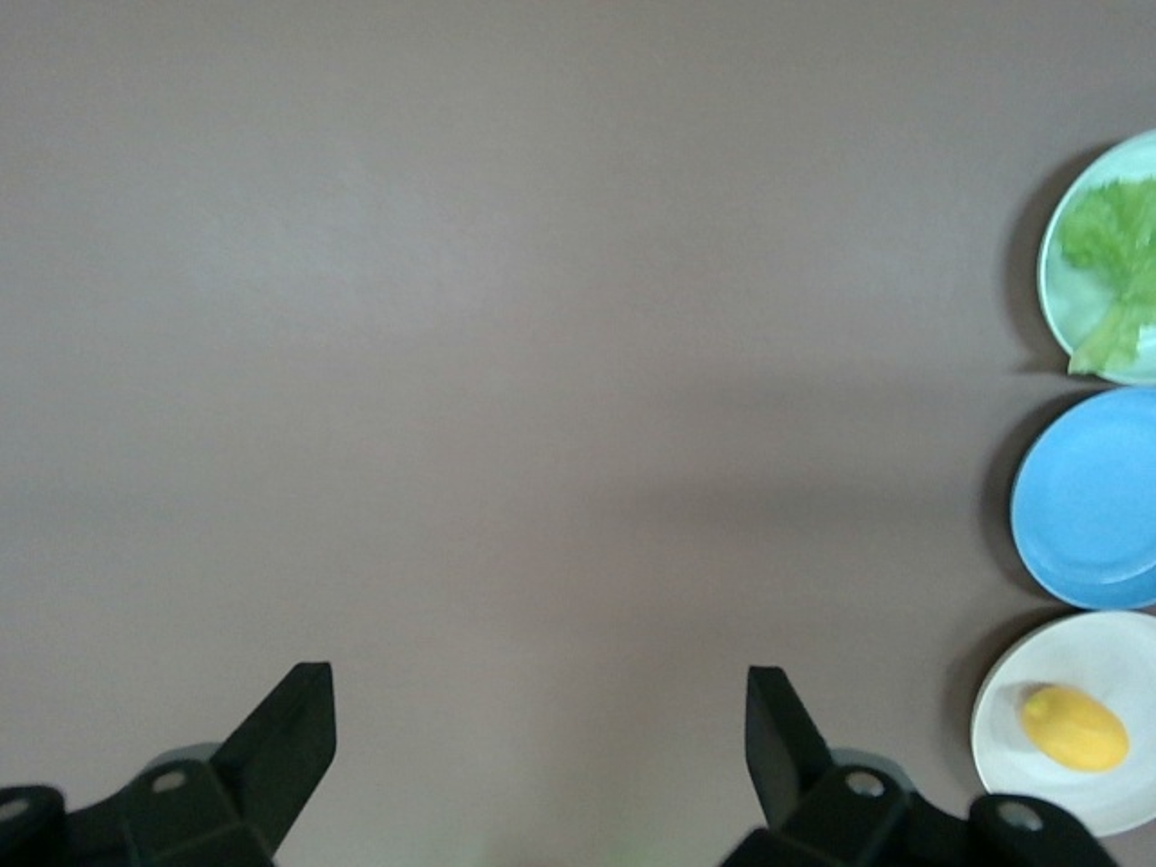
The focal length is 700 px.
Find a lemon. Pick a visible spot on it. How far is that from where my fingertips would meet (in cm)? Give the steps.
Where the fingertips would meet: pixel (539, 706), depth ≈ 16.4 cm
Lemon: pixel (1073, 725), depth ≈ 60.6 cm
Ahead = object depth − fingertip depth = 60.6 − 16.4 = 44.2 cm
Right of the fingertips ≈ 43.8 cm
Down from the fingertips ≈ 18.6 cm
Distance = √(ahead² + right² + down²) = √(44.2² + 43.8² + 18.6²) = 64.9 cm
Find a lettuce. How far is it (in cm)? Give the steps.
Location: (1120, 262)
Edges: (1106, 186), (1106, 371)
Span in the image = 371 − 186 = 185 px
Real span ≈ 14.9 cm
Depth = focal length × real span / span in the image = 700 × 14.9 / 185 = 56.4 cm
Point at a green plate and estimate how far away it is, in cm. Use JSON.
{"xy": [1066, 316], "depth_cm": 58.2}
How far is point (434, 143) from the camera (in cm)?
56.0
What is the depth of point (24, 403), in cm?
59.5
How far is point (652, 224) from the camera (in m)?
0.574
